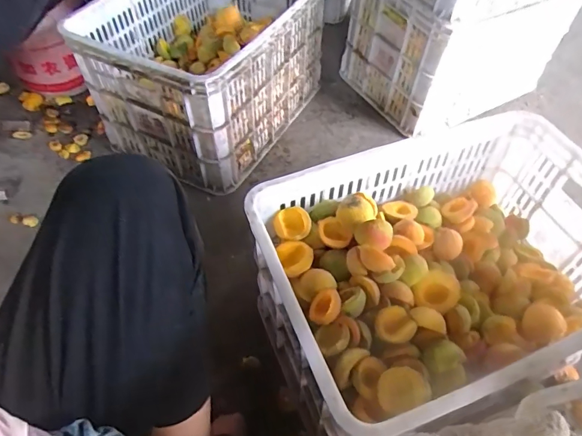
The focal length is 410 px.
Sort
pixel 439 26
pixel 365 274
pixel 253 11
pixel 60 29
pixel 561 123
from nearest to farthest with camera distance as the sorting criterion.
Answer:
1. pixel 365 274
2. pixel 60 29
3. pixel 439 26
4. pixel 561 123
5. pixel 253 11

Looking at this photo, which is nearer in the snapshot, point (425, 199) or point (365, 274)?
point (365, 274)

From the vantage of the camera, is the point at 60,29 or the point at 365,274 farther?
the point at 60,29

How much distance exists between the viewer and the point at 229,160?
2.838 feet

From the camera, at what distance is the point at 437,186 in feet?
2.361

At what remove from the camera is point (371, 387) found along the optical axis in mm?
471

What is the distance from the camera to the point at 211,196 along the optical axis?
92.3 centimetres

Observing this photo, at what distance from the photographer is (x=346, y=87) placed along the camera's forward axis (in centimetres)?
120.0

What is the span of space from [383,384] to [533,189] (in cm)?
44.6

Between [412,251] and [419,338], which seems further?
[412,251]

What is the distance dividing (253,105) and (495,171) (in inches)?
19.25

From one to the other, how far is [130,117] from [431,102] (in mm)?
676

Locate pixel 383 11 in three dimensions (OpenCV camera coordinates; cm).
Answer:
(21.8, -47.8, 99.8)

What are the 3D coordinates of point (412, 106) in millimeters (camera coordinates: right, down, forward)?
(292, -261, 1000)

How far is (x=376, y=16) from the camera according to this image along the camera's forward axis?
102.2 cm

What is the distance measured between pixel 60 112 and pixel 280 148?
0.531 meters

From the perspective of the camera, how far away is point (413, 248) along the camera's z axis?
57.3 centimetres

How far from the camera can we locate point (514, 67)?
1064mm

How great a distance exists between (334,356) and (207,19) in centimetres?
93.2

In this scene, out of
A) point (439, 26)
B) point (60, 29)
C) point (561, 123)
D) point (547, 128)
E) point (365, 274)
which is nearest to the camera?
point (365, 274)

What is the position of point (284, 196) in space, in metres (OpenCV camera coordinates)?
(-0.008, -0.028, 0.589)

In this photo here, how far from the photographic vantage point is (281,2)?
108.6 centimetres

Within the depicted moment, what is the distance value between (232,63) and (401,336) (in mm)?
526
